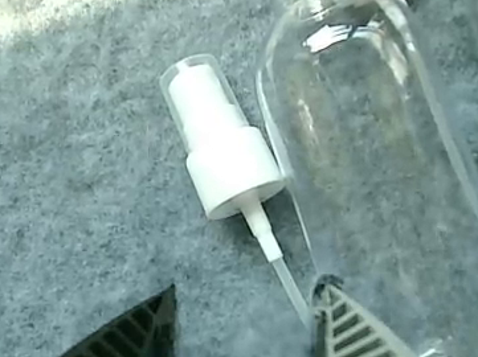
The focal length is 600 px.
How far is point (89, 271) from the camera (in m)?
0.178
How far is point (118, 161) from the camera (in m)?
0.179
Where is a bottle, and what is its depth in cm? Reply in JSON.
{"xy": [388, 201], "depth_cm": 16.0}
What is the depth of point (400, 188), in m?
0.159
